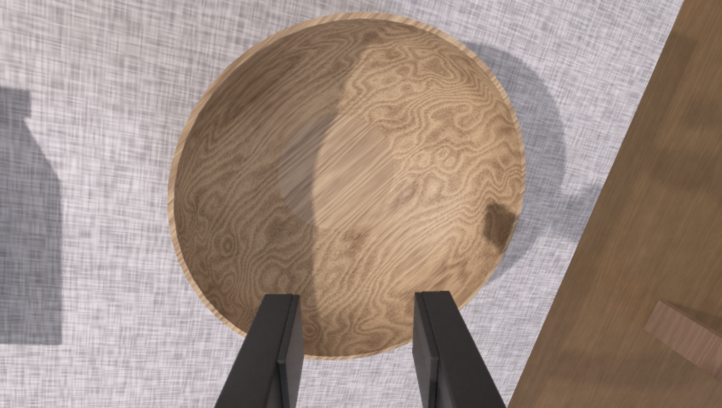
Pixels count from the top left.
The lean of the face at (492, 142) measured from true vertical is 20°.
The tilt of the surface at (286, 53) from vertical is 32°.
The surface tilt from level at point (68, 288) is 0°.
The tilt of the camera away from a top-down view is 26°.
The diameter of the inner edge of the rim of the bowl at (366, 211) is 0.170 m.
